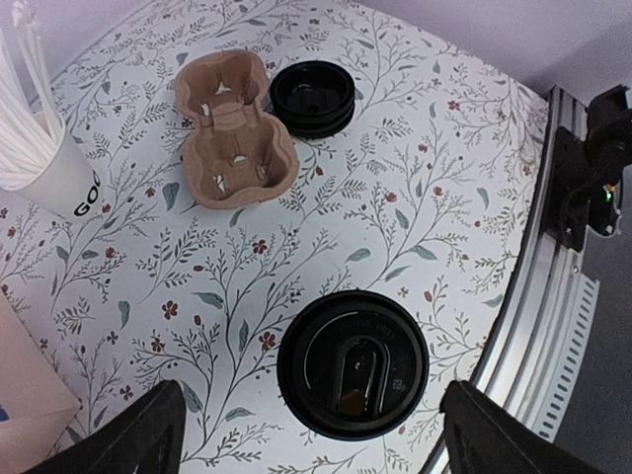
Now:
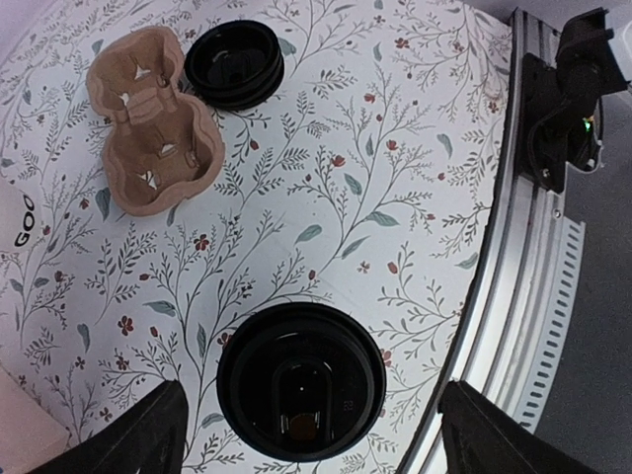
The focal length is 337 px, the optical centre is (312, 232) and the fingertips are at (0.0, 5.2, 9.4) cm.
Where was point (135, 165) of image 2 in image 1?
[210, 166]
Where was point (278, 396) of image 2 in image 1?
[339, 366]
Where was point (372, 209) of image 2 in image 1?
[416, 243]
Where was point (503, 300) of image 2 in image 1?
[521, 342]
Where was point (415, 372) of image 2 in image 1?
[436, 395]
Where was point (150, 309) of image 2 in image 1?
[198, 299]
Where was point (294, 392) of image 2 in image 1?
[351, 369]
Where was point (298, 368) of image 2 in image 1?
[360, 344]
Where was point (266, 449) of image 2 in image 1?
[319, 419]
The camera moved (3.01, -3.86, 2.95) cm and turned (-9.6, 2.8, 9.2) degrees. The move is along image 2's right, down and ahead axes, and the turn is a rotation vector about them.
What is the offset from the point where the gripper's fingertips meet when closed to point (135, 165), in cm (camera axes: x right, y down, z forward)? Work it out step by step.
Same point in image 1: (210, 166)
Lens distortion: too large to triangulate
Depth by eye ≈ 27.6 cm
Right of the camera ≈ -16.3 cm
Down from the camera ≈ -6.1 cm
Offset = (right, down, depth) − fingertips = (-16.3, -6.1, 27.6) − (0.0, 5.2, 9.4) = (-16.3, -11.3, 18.2) cm
Is that point where the fingertips would close? no
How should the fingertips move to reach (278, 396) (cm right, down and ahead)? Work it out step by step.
Same point in image 1: (339, 366)
Lens distortion: too large to triangulate
Depth by eye ≈ 14.3 cm
Right of the camera ≈ -1.6 cm
Down from the camera ≈ 7.6 cm
Offset = (right, down, depth) − fingertips = (-1.6, 7.6, 14.3) − (0.0, 5.2, 9.4) = (-1.6, 2.4, 4.9) cm
Is that point where the fingertips would close? no
